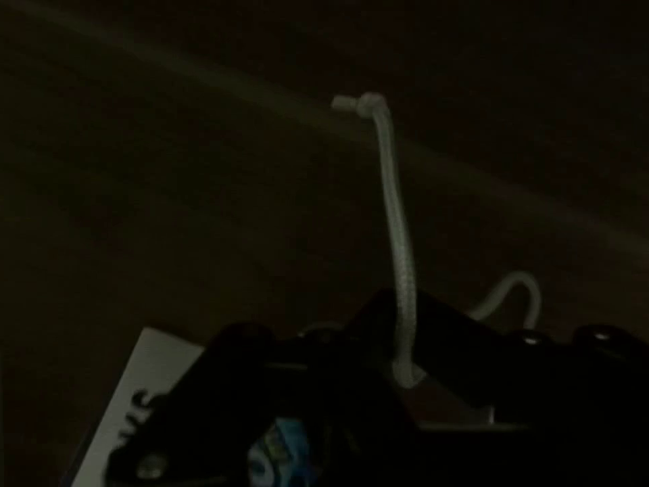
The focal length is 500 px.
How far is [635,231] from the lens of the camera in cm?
28.2

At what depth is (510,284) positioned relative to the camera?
289mm

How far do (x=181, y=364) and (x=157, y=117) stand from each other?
136 millimetres

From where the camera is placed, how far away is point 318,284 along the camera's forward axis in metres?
0.289

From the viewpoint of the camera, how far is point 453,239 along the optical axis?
28.1 cm

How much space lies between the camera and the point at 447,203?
0.271 metres

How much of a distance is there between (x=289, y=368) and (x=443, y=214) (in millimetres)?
184

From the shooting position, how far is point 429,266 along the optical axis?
0.943 feet

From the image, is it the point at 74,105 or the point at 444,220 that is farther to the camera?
the point at 444,220

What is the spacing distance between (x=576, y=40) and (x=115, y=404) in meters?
0.280

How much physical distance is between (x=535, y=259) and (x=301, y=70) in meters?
0.167

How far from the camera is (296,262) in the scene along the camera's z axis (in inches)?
11.17

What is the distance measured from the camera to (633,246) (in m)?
0.285

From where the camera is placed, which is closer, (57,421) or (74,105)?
(74,105)

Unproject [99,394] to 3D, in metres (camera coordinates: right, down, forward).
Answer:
(-0.145, 0.098, 0.316)

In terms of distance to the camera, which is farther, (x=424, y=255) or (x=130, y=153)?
(x=424, y=255)

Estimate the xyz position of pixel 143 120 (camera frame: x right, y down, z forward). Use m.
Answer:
(-0.092, -0.063, 0.249)
